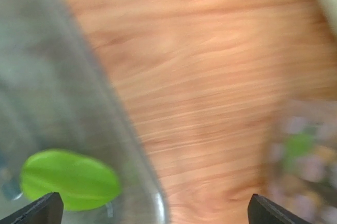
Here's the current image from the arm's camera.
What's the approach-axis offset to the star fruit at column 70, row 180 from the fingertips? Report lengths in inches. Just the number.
4.3
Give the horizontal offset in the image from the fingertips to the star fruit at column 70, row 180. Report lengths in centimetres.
8.4 left
